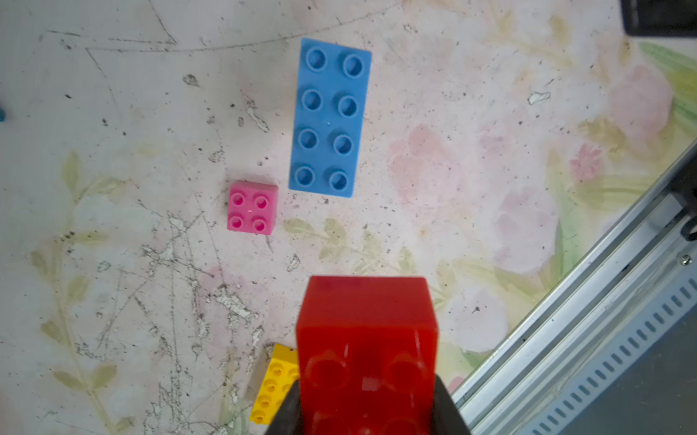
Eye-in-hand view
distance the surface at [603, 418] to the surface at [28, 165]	56 cm
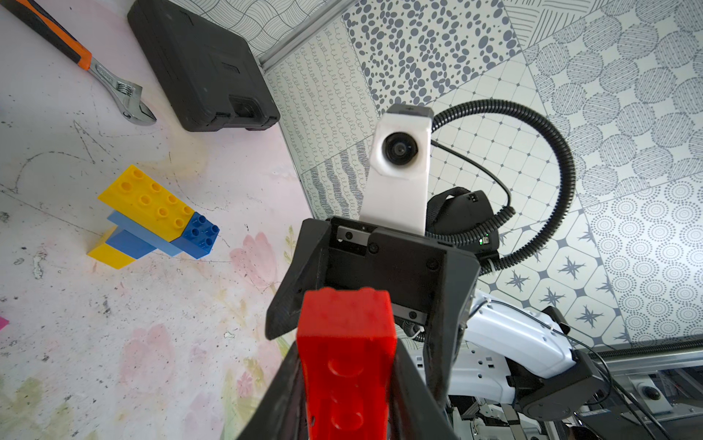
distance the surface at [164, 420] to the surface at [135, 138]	33 cm
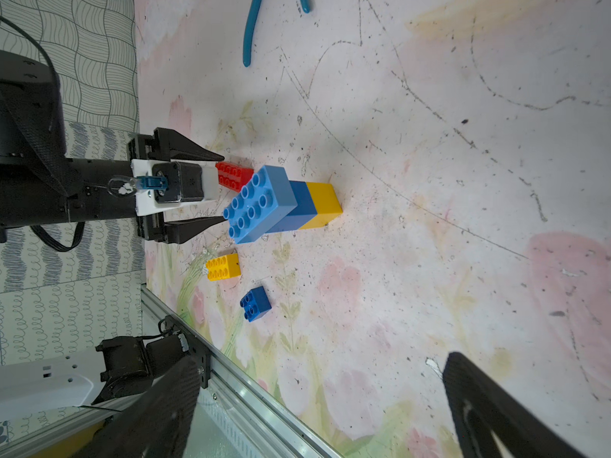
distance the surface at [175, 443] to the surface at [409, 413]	21 cm
